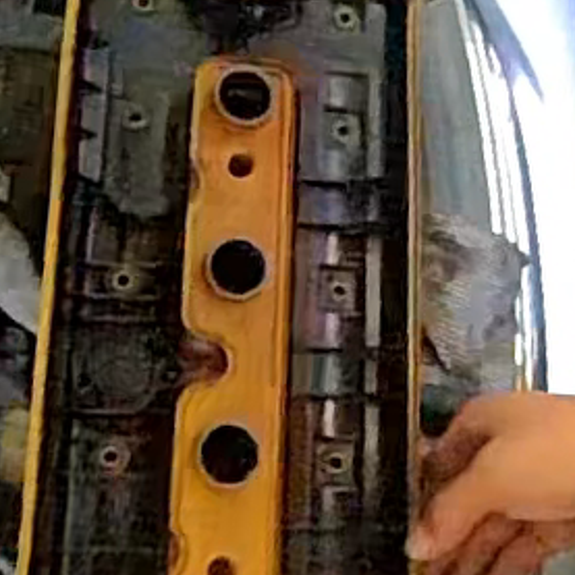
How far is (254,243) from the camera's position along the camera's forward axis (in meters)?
0.62

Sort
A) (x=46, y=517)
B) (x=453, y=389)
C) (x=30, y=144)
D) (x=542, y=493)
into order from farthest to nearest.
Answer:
1. (x=30, y=144)
2. (x=453, y=389)
3. (x=46, y=517)
4. (x=542, y=493)

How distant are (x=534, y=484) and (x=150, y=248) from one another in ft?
0.80

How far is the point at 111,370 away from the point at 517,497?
0.23 meters

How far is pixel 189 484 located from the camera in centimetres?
57.7

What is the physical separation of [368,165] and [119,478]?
0.22m

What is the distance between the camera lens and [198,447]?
0.58 meters

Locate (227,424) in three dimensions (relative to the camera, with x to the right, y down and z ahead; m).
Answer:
(-0.029, 0.067, 0.586)

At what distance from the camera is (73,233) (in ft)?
2.06

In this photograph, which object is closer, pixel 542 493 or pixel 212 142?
pixel 542 493

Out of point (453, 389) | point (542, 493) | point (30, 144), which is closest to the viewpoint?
point (542, 493)

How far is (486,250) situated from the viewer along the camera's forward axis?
722 mm

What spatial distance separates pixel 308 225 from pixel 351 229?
0.03m

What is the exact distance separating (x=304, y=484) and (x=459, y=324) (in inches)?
5.95

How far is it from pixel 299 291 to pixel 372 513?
0.404ft

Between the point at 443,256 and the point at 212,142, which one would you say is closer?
the point at 212,142

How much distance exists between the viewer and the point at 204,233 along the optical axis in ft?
2.02

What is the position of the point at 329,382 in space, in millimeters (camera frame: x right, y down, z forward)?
(22, 50, 626)

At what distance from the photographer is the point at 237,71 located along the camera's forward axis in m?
0.62

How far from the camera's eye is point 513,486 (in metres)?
0.53

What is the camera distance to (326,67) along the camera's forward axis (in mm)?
673

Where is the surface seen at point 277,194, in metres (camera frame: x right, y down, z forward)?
(-0.005, -0.050, 0.628)

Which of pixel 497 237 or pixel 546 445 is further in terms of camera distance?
pixel 497 237
